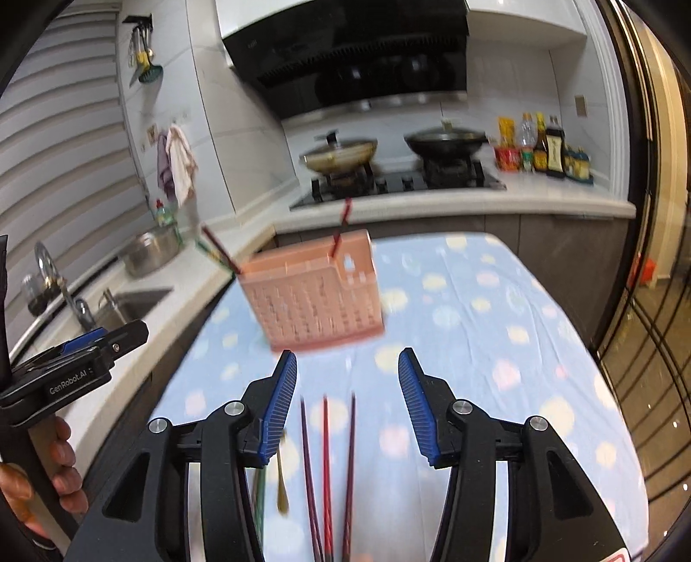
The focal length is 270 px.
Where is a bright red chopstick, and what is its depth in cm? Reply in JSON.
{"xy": [327, 465], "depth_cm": 25.0}
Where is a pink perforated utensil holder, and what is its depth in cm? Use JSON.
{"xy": [310, 299], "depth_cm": 35.7}
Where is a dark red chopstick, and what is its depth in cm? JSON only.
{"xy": [305, 442], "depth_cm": 27.9}
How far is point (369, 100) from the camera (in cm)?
98.4
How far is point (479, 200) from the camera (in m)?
0.67
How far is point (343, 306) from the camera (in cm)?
37.1
